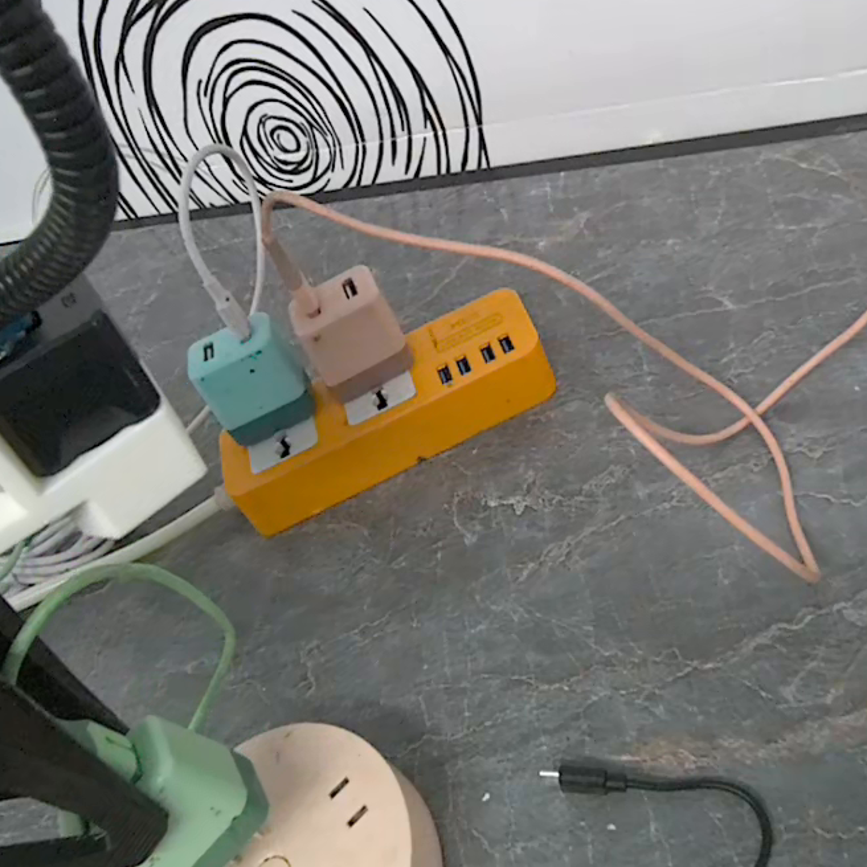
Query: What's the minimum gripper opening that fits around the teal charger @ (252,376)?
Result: 1.8 inches
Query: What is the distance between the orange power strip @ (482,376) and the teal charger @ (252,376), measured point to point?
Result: 4.0 inches
